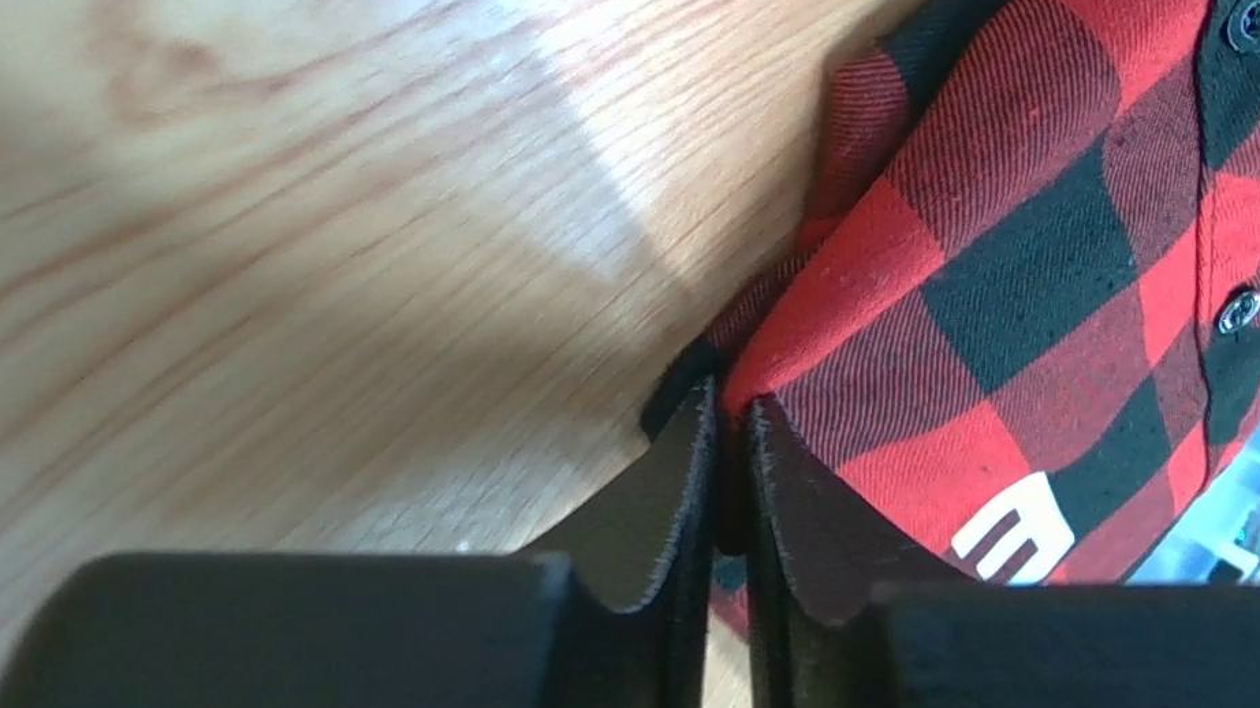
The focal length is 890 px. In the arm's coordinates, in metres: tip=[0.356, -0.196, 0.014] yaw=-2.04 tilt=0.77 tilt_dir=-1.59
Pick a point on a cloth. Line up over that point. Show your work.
Cloth: at (1014, 335)
Going straight down, the gripper lands at: (705, 382)
Gap right in the picture ≈ 0.046 m
Gap up in the picture ≈ 0.005 m
Picture right, in the arm's axes = (cos(yaw), sin(yaw)) = (cos(-2.04), sin(-2.04)) = (-0.452, -0.892)
Picture up, in the arm's axes = (-sin(yaw), cos(yaw)) = (0.892, -0.452)
Move = gap right × picture right + gap up × picture up = 0.046 × (-0.452, -0.892) + 0.005 × (0.892, -0.452) = (-0.016, -0.043) m
New position = tip + move = (0.356, -0.196) + (-0.016, -0.043) = (0.340, -0.239) m
Distance to move = √((-0.016)² + (-0.043)²) = 0.046 m
Already lined up (within 0.02 m)? 0.046 ≥ 0.02, so no
